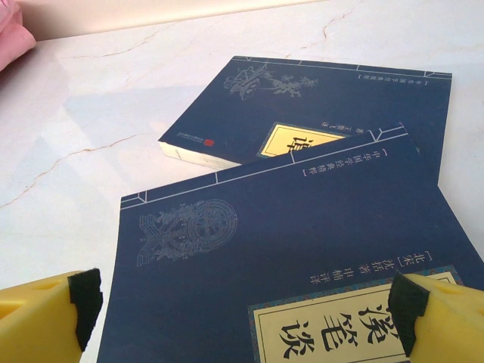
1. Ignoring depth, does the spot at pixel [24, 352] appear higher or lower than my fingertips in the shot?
Lower.
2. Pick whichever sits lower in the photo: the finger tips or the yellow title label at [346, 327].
The yellow title label at [346, 327].
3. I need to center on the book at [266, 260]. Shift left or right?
Right.
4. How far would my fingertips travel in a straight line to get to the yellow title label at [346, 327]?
0.067 m.
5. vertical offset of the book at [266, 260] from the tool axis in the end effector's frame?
0.035 m down.
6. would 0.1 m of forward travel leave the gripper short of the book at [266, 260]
Nope.
